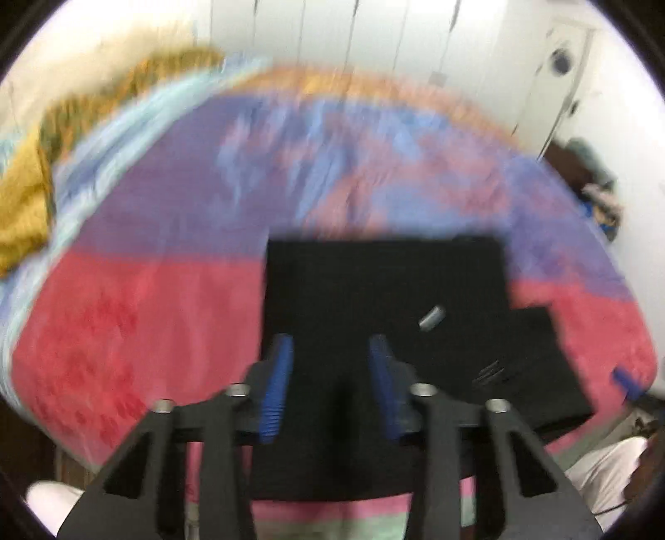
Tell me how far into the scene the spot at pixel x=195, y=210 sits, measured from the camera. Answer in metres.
0.346

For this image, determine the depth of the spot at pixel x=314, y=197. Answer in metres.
0.386

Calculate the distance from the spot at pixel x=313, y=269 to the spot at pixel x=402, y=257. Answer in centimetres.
10.1

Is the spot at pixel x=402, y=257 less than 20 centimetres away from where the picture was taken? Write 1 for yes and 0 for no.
0

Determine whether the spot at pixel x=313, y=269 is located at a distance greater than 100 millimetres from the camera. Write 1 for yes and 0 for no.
1

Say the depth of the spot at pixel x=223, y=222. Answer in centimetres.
33.6

